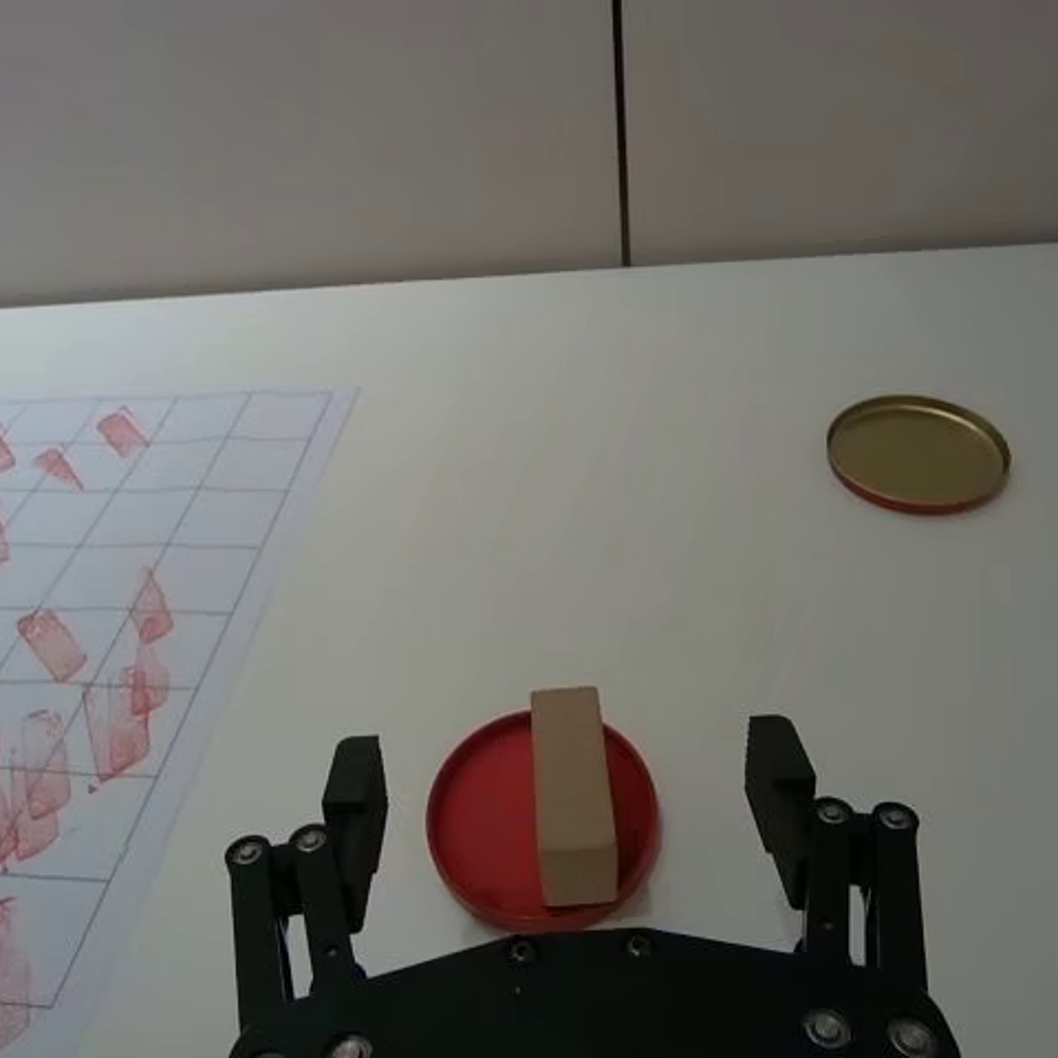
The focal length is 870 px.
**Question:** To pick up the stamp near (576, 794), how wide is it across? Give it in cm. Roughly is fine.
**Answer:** 2

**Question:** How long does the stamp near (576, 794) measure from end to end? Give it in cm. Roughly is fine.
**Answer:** 5

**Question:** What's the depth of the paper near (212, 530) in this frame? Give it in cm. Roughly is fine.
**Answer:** 35

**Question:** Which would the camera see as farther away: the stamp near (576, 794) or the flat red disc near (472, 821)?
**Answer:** flat red disc

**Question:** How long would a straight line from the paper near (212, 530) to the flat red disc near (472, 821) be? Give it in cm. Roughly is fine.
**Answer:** 17

